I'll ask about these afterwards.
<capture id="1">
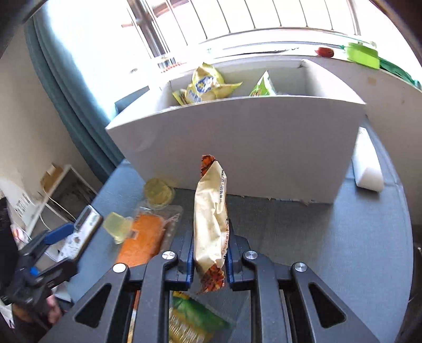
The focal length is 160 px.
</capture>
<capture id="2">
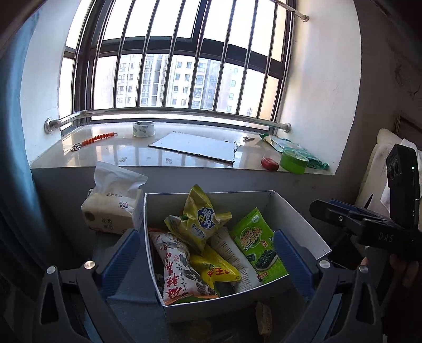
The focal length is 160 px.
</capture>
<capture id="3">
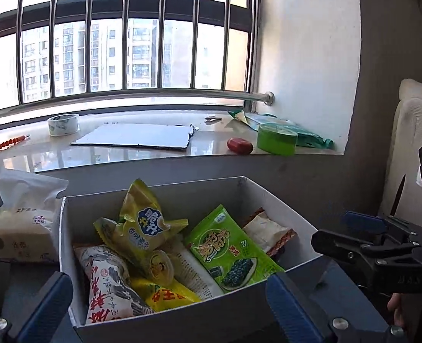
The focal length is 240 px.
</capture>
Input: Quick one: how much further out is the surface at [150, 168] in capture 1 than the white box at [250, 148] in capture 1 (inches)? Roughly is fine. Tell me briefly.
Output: 3 in.
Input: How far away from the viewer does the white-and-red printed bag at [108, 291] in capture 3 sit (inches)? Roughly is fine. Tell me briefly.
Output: Approximately 8 in.
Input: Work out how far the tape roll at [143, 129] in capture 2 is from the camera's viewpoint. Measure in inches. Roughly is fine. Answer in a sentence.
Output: I'd estimate 22 in.
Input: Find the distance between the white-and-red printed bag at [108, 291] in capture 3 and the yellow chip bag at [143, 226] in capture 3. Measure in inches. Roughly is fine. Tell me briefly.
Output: ~4 in
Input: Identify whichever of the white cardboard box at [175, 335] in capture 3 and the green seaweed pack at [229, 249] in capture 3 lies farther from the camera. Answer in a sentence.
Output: My answer is the green seaweed pack.
